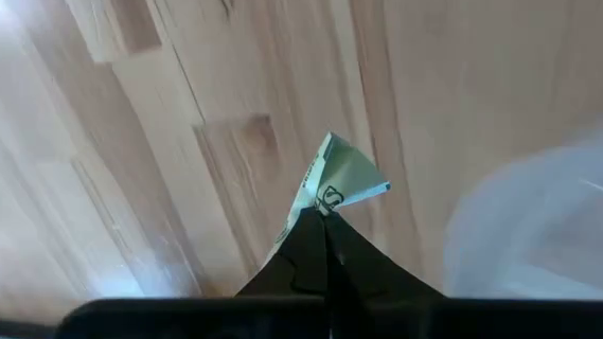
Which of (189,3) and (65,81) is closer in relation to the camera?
(189,3)

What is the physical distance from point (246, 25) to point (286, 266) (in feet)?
0.361

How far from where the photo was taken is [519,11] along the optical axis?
0.379ft

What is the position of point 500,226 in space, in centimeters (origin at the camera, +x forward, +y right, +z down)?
(15.2, 8.8, 2.5)

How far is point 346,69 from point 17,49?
0.595ft

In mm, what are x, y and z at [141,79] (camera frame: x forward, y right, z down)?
(170, -80, -45)

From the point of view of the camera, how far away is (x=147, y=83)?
17.0 centimetres

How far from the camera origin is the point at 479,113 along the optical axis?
0.439ft

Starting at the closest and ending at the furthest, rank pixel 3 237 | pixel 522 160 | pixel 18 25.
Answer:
pixel 522 160
pixel 18 25
pixel 3 237

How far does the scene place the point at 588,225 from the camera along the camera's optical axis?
0.142 metres

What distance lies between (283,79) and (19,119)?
178 millimetres

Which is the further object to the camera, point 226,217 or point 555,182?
point 226,217

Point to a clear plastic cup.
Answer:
(545, 220)

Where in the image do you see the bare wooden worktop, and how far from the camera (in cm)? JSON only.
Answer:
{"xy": [143, 136], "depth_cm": 18.6}

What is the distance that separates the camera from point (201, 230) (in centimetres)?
20.7

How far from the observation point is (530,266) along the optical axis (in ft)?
0.517

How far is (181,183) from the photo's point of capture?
0.638 feet

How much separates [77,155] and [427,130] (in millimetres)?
202

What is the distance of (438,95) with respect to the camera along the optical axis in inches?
5.31
